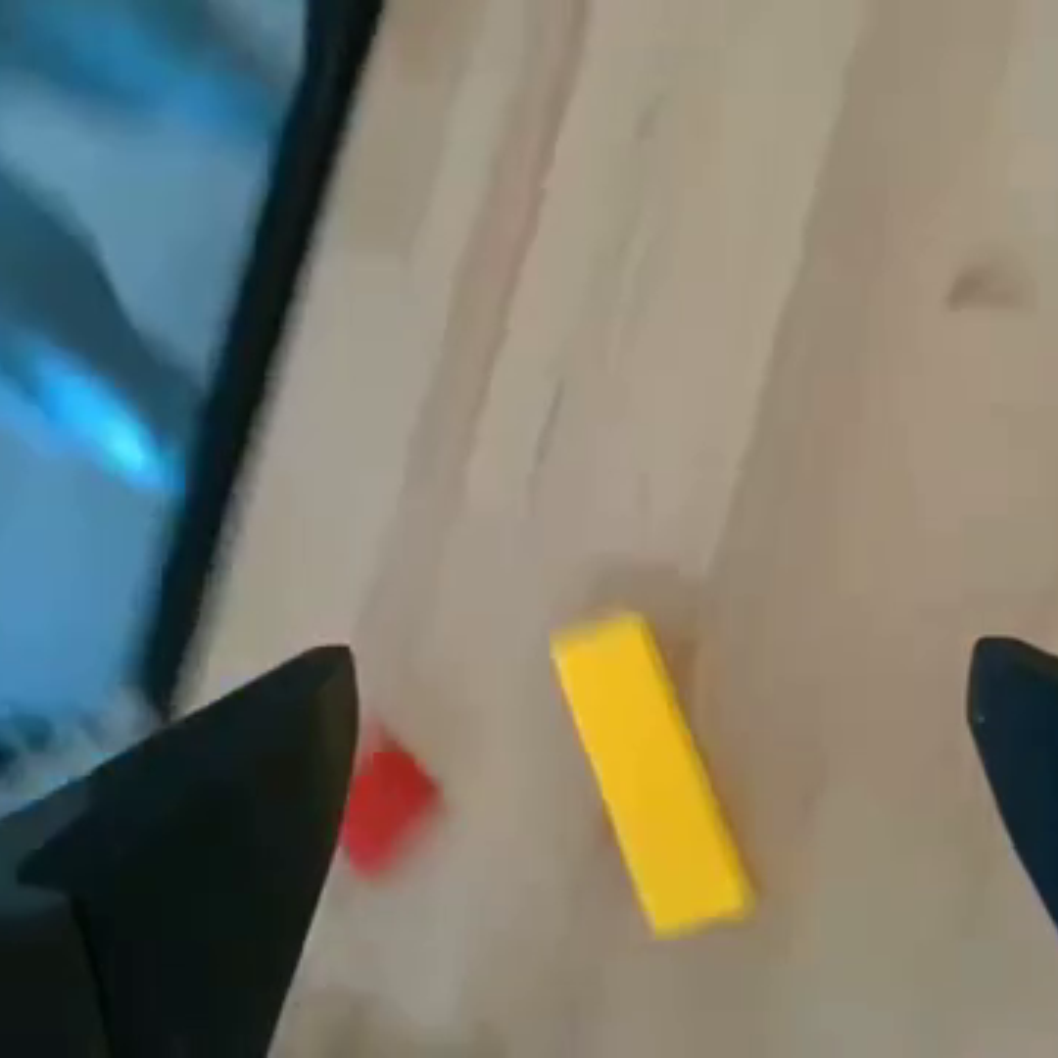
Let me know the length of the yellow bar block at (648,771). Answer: about 0.091 m
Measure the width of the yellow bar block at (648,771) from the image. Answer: about 0.033 m
